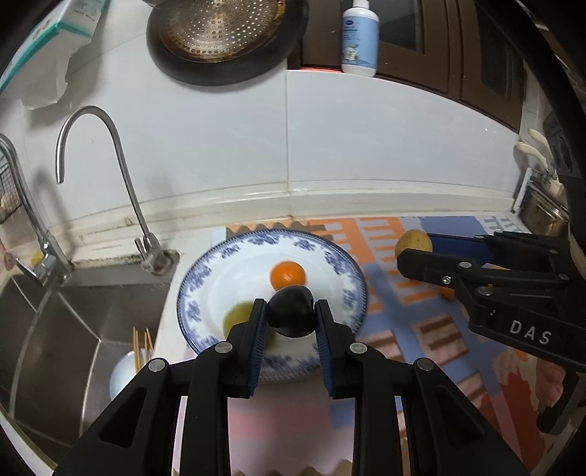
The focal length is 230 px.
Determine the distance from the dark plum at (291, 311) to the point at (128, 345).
approximately 24.1 cm
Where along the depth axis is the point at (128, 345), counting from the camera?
approximately 20.5 cm
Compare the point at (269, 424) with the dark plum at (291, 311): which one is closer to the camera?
the dark plum at (291, 311)
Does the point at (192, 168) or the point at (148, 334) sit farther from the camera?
the point at (192, 168)
